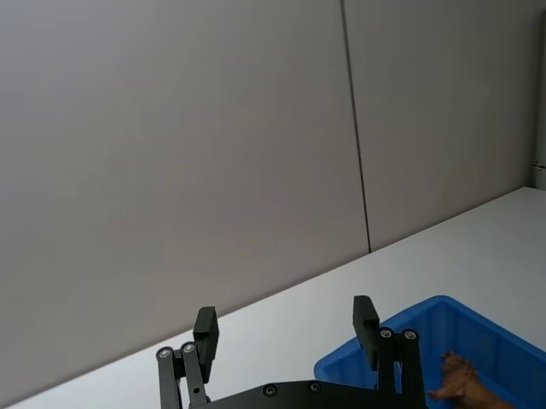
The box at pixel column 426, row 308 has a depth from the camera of 36.3 cm.
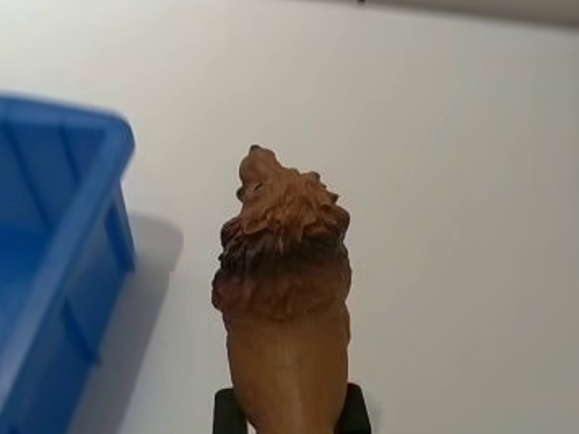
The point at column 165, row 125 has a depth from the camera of 35.2 cm.
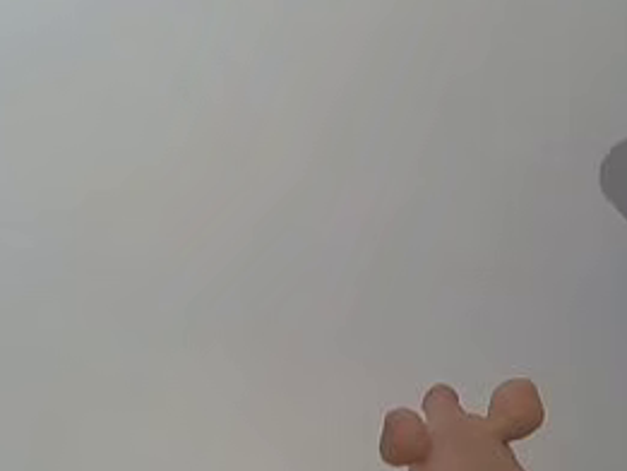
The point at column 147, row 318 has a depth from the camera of 23.5 cm.
